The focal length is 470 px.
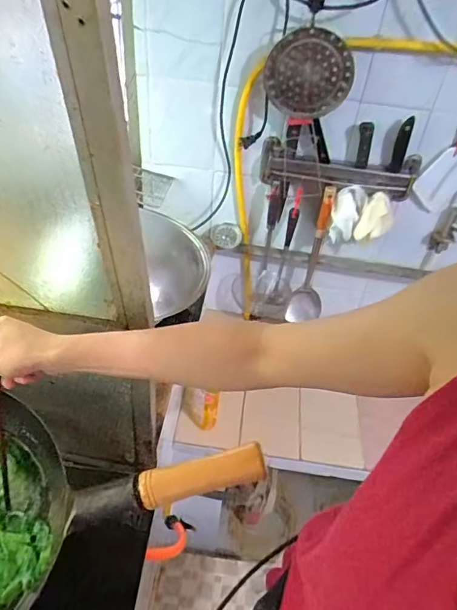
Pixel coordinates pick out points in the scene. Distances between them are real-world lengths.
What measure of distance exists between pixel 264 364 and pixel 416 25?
815 millimetres

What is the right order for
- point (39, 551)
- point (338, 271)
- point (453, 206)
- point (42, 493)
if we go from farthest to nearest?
point (338, 271), point (453, 206), point (42, 493), point (39, 551)

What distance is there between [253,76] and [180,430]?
78.2 cm

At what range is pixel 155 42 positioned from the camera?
92.2cm

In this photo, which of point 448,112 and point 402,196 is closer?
point 448,112

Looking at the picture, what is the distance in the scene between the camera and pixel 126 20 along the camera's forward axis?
0.89m

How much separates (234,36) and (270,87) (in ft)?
0.41

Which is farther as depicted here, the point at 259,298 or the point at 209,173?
the point at 259,298

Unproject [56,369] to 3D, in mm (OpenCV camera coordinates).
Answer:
(-170, 64, 460)

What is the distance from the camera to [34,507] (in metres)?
0.51

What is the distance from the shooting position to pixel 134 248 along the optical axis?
0.46m

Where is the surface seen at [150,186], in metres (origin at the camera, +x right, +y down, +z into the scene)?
(-0.186, -0.281, 1.106)

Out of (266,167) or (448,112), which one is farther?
(266,167)

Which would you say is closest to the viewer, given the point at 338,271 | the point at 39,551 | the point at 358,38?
the point at 39,551

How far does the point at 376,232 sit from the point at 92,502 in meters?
0.82

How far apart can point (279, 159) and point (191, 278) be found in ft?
1.15

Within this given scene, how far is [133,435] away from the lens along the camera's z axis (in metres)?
0.72

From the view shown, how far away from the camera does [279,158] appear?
1.01m

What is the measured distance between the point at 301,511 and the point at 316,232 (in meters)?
1.06

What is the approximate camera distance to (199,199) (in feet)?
3.71

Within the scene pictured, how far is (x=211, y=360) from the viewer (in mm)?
441

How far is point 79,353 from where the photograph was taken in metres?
0.45

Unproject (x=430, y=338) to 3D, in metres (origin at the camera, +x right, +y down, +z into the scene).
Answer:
(0.119, 0.020, 0.275)
